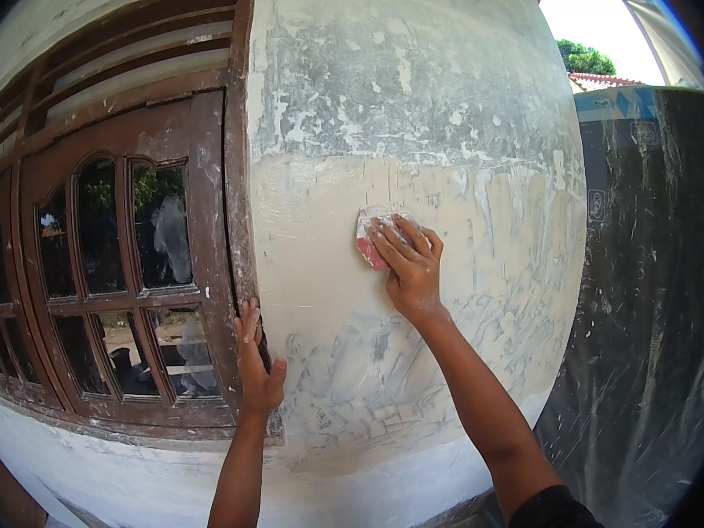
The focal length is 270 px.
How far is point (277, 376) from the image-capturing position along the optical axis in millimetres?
340

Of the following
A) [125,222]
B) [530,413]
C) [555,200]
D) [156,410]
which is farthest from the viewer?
[530,413]

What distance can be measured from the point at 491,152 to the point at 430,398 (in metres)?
0.51

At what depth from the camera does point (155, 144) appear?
30.7 centimetres

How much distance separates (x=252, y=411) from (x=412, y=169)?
45.1 cm

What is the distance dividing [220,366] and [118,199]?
1.107 feet

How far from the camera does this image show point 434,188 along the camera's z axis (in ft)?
1.38

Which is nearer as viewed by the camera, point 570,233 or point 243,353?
point 243,353

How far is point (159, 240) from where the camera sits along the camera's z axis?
0.35 metres

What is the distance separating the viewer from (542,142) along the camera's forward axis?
0.49 metres

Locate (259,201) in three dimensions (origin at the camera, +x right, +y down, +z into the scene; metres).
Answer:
(-0.125, -0.085, 0.346)

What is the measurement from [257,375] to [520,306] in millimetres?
570

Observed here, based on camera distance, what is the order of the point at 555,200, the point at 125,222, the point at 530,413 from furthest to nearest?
the point at 530,413 → the point at 555,200 → the point at 125,222

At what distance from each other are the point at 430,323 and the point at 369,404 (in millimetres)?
226

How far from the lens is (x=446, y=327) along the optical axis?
0.35 m

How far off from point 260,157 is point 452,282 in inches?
14.82

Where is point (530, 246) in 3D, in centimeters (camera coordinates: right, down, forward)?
(40.7, -4.2, 51.6)

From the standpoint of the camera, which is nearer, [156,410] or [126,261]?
[126,261]

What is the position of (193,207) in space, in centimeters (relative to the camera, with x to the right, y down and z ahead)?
(-23.6, -8.7, 34.9)

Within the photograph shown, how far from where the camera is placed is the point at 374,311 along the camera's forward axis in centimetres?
42.7

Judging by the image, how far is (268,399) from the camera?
34.5 centimetres

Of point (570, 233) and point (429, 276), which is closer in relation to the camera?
point (429, 276)

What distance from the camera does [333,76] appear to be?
0.34m
